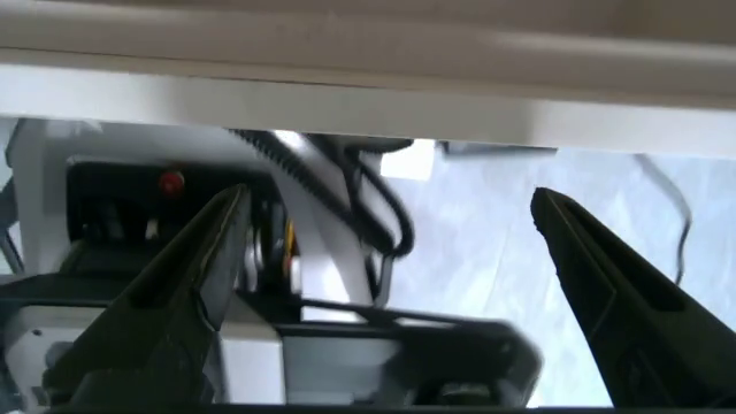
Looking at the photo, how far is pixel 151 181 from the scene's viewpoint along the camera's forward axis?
1.552 ft

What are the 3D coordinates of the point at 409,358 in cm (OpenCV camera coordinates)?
(3.8, 12.7, 31.6)

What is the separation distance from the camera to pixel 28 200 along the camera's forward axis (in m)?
0.474

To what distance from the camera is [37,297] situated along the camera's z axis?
12.30 inches

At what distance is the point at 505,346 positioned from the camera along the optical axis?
312 mm

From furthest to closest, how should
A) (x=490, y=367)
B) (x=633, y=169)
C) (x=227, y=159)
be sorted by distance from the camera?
(x=633, y=169), (x=227, y=159), (x=490, y=367)

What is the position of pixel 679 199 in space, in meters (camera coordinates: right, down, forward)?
(0.675, -0.018, 0.798)

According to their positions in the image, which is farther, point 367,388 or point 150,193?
point 150,193

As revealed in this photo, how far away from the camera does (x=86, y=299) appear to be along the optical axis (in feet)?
1.041

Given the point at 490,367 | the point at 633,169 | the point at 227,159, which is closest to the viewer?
the point at 490,367

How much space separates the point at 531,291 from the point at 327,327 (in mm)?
783

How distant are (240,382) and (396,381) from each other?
13.3 cm

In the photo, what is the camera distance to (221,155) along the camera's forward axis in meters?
0.458

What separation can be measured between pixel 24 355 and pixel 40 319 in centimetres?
3.5

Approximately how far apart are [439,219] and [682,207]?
52.7 centimetres

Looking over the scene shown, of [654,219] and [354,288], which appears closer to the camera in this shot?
[354,288]

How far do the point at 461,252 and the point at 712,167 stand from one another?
54.1 cm

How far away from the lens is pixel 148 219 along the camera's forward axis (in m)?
0.492

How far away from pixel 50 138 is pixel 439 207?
65.4cm

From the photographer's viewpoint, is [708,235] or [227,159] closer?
[227,159]

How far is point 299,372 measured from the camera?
1.059ft

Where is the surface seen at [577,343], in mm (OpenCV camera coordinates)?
(598, 381, 1048)

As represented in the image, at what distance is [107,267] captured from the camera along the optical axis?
0.389 metres
